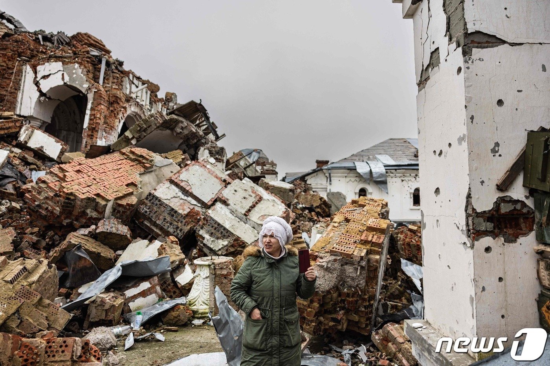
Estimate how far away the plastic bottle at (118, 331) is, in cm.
425.4
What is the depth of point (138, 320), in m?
4.52
